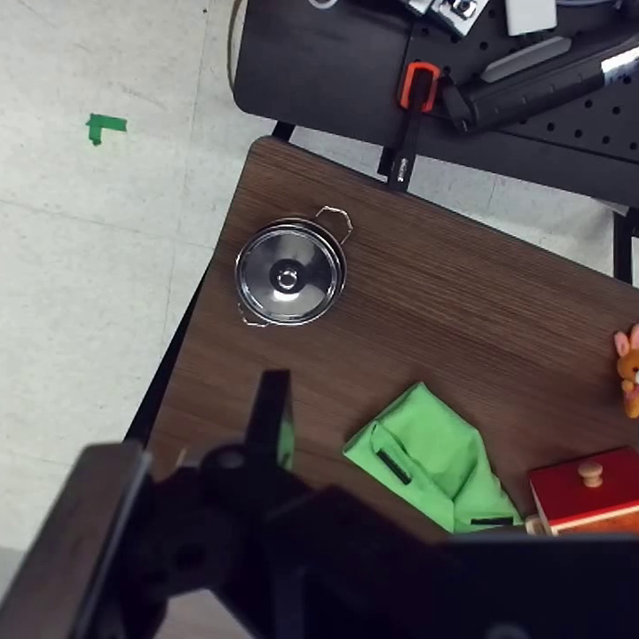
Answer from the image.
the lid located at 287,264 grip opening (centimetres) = 9.1
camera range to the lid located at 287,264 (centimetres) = 57.7
